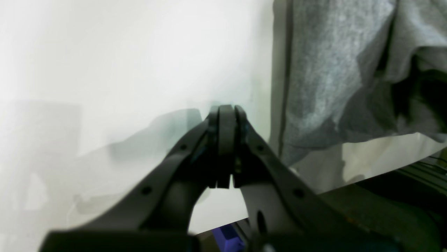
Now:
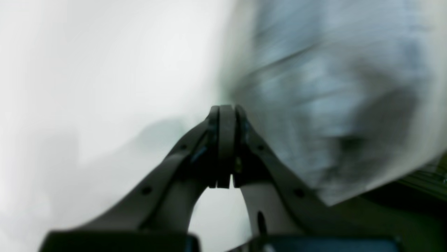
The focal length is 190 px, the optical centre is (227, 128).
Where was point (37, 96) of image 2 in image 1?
[35, 17]
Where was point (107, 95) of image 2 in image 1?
[118, 28]
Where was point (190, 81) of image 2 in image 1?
[216, 24]
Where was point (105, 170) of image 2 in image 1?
[113, 121]
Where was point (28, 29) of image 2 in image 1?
out of view
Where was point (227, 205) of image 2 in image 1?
hidden
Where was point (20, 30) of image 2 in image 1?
out of view
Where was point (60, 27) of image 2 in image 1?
out of view
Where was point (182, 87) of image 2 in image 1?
[206, 31]
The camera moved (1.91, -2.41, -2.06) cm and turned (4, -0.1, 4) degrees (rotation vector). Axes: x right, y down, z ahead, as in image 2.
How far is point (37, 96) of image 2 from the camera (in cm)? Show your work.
Same point in image 1: (35, 17)
Lens distortion: too large to triangulate
Estimated depth ≈ 12.6 cm
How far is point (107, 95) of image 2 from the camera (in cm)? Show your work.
Same point in image 1: (118, 28)
Lens distortion: small
Corrected for the turn = (118, 28) rotated by (-4, 0.1, -4) degrees = (116, 52)
Shift in y = 52 - 95 = -43 px
Pixels from centre = 52 - 128 = -76 px
Depth = (focal length × move down - pixels from centre × move ahead) / shift = (190 × (-2.41) - (-76) × (-2.06)) / (-43) = (-457.9 - 156.56) / (-43) = -614.46 / (-43) = 14.3 cm
